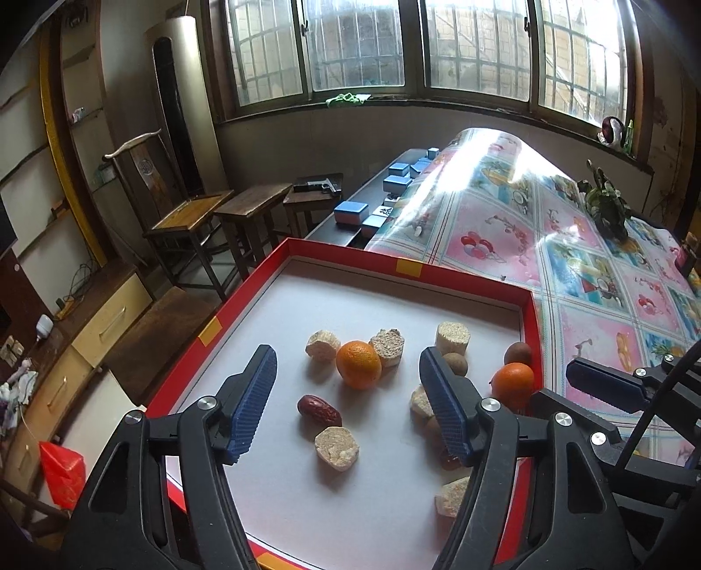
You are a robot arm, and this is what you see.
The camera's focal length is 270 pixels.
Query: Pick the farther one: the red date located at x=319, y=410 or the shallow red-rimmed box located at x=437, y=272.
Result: shallow red-rimmed box
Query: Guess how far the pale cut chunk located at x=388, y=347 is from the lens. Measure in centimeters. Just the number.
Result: 19.0
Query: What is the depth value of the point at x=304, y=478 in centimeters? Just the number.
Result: 13.9
